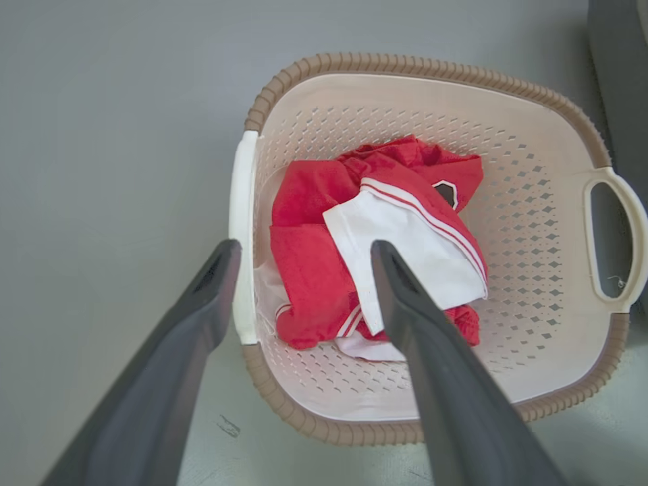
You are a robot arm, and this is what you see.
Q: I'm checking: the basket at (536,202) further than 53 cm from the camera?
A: no
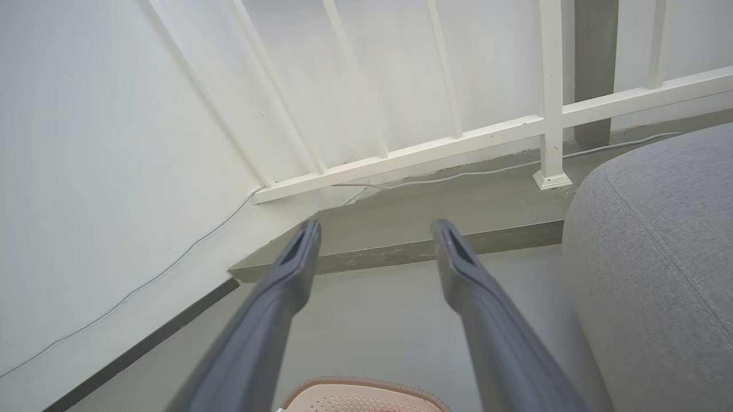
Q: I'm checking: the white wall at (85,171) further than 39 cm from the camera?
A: yes
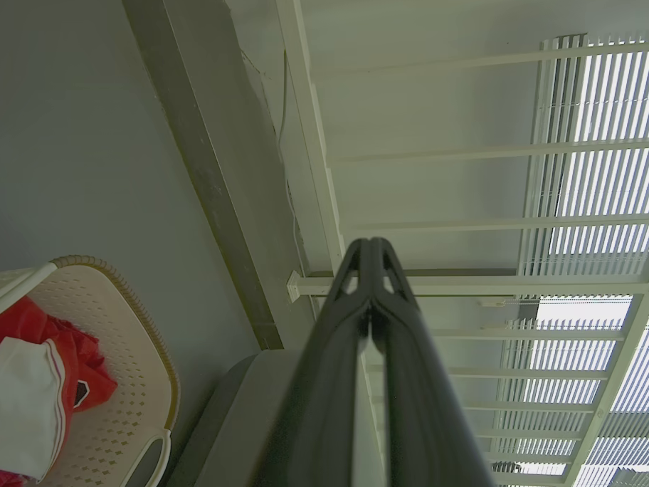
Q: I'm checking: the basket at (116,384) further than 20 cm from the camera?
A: yes
